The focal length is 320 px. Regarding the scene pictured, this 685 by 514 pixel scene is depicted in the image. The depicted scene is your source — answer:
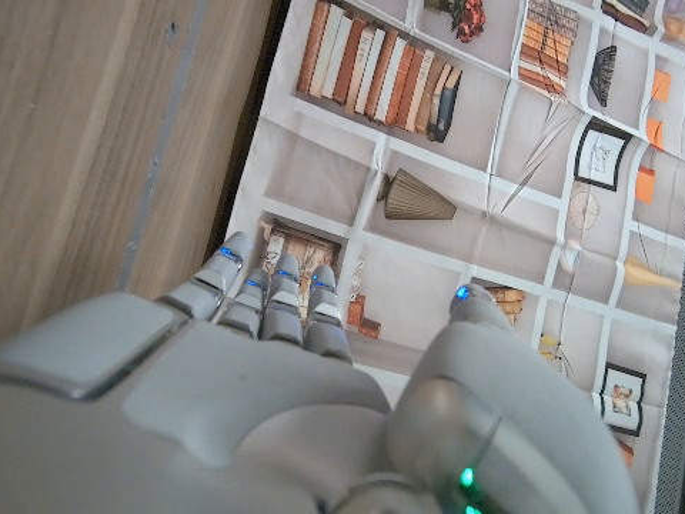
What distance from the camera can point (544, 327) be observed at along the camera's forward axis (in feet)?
1.813

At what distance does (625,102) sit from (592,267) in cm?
30.4

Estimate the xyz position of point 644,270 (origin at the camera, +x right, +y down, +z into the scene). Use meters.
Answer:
(0.570, 0.024, 0.592)

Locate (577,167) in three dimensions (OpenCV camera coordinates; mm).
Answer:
(427, -149, 576)

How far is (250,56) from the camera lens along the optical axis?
432 mm

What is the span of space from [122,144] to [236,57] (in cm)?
23.4

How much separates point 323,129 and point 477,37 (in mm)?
319

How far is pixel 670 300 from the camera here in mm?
600

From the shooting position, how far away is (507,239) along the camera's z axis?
0.544 m

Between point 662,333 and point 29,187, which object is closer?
point 29,187

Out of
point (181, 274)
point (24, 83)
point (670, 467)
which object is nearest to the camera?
point (24, 83)

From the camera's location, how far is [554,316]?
21.91 inches

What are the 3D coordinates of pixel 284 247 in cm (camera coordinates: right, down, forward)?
(-8.7, -1.2, 47.9)

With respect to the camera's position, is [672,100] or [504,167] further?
[672,100]

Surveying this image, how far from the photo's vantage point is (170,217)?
0.998 ft

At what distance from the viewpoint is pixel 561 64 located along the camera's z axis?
583mm

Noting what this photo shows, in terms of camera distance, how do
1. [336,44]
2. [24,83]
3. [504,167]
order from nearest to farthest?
1. [24,83]
2. [336,44]
3. [504,167]

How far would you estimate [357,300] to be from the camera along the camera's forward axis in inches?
19.66

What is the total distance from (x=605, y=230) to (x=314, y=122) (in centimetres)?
55.5

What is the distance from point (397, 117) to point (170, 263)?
0.388 m

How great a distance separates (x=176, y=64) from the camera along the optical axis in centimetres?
24.3

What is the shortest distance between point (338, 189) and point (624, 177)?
54.8 cm

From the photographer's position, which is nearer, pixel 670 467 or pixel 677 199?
pixel 677 199
